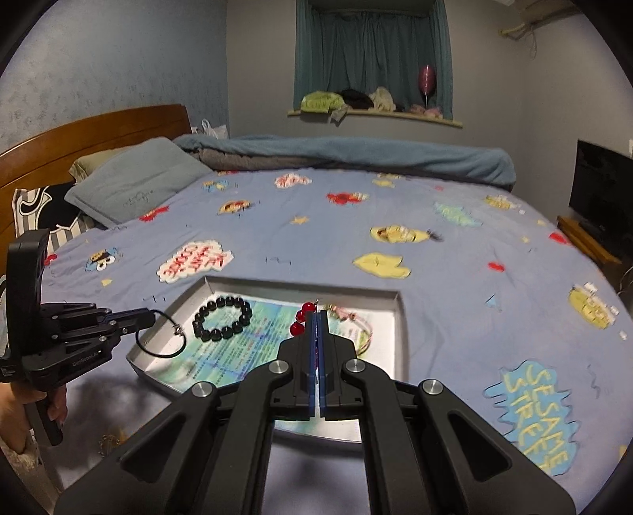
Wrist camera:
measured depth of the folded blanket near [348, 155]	1054 millimetres.
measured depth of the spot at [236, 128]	2184 millimetres.
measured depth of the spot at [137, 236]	560 millimetres.
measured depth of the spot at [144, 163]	874 millimetres.
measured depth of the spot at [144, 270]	426 millimetres.
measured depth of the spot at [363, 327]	287 millimetres.
